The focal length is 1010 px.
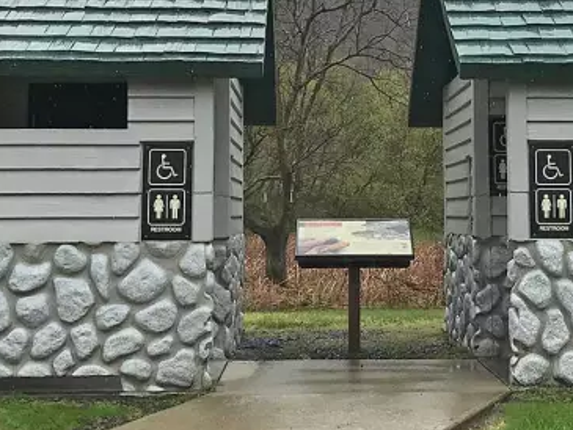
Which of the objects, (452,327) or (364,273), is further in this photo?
(364,273)

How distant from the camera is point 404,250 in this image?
9793 mm

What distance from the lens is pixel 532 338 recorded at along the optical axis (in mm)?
8463

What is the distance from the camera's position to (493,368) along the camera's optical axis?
9.67 m

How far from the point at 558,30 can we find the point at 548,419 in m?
3.40

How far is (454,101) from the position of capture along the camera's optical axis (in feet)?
37.6

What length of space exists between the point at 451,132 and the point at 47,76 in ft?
17.3

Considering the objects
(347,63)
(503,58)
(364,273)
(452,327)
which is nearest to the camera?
(503,58)

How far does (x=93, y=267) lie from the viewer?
8.30m

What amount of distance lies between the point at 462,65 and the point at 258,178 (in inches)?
546

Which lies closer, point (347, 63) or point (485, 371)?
point (485, 371)

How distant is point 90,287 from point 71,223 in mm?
541

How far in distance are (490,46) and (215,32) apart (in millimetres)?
2314

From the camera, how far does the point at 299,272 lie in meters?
20.0

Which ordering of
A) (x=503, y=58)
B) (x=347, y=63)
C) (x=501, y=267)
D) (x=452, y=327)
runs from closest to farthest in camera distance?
1. (x=503, y=58)
2. (x=501, y=267)
3. (x=452, y=327)
4. (x=347, y=63)

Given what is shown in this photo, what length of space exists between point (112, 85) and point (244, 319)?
5130 mm

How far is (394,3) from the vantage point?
23.1 meters

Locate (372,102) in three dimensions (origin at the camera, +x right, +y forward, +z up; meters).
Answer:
(2.17, 25.18, 2.82)

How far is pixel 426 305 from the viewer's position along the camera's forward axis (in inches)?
720

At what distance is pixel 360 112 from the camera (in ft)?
80.9

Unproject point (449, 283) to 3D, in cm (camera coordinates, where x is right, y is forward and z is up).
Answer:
(197, 1220, -82)

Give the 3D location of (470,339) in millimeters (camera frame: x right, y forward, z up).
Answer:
(1965, 10857, -1327)

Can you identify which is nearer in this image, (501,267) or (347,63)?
(501,267)
